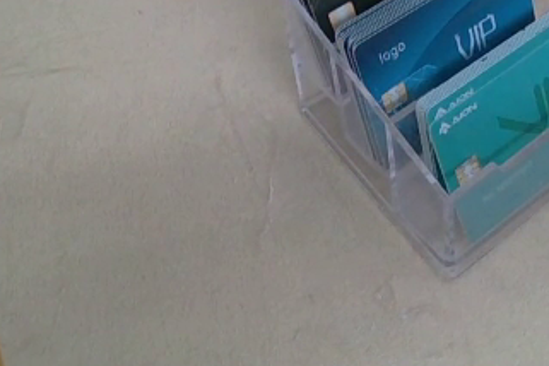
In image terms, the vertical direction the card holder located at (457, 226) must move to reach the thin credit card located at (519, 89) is up.
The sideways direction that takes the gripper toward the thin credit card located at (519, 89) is right.
